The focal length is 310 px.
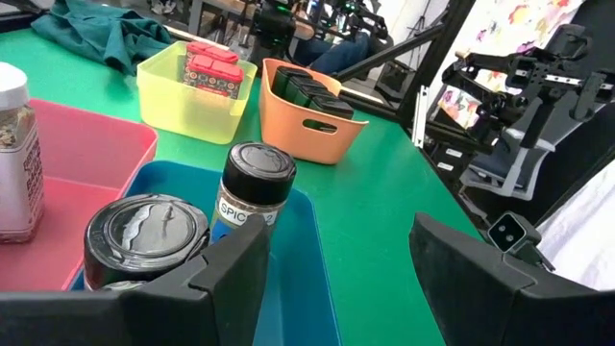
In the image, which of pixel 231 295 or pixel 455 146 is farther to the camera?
pixel 455 146

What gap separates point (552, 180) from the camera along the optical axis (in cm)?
260.3

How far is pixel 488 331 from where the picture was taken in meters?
0.066

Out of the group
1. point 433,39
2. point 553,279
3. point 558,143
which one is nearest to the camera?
point 553,279

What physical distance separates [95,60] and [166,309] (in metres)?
0.666

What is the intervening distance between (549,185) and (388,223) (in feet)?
9.360

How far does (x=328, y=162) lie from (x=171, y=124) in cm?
25.8

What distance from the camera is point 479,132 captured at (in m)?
1.222

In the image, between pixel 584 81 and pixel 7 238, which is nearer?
pixel 7 238

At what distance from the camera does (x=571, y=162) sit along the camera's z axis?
2.468m

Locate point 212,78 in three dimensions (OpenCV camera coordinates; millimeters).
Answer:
(-145, -145, 461)

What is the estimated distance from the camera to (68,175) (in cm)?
27.5

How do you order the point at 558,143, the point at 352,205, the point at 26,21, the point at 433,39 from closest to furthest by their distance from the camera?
the point at 352,205 < the point at 26,21 < the point at 433,39 < the point at 558,143

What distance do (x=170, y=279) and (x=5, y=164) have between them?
0.632ft

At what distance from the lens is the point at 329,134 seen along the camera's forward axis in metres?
0.509

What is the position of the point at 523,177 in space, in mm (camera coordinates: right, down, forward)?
(1877, 13, 2721)

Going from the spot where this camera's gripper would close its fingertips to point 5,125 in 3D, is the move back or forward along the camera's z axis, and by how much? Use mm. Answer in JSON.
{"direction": "forward", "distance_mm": 63}

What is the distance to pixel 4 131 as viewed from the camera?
173mm

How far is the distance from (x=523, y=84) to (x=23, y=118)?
1217 mm

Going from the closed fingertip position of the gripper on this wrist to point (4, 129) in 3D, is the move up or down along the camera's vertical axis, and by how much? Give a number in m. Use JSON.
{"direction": "up", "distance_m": 0.045}

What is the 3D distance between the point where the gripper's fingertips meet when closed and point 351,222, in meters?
0.344

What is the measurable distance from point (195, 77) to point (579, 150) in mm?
3016

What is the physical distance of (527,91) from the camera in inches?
39.20

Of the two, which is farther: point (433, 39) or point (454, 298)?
point (433, 39)

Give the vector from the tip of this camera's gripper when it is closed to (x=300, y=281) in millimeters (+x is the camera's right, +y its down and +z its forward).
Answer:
(-18, 60, 125)

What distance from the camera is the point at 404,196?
55.9 cm

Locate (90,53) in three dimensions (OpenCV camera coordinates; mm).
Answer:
(-390, -217, 546)
